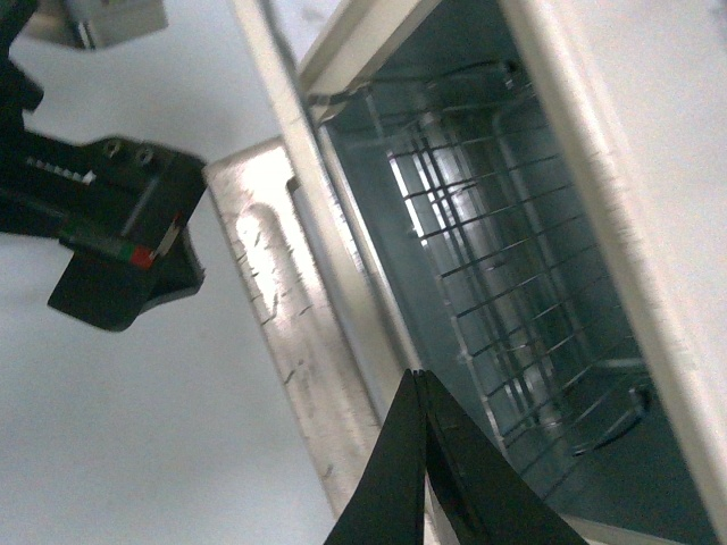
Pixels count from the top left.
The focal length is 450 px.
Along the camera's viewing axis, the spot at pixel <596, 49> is 16.0 cm out.
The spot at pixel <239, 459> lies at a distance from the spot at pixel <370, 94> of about 22.8 cm.
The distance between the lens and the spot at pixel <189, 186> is 13.8 cm.
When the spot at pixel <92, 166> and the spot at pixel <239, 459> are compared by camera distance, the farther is the spot at pixel <239, 459>.
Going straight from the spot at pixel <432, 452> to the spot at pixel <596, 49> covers 15.5 cm.
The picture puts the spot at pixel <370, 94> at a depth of 26.1 cm.
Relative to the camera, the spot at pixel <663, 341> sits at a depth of 14.8 cm.
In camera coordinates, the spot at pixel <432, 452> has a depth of 8.1 cm.
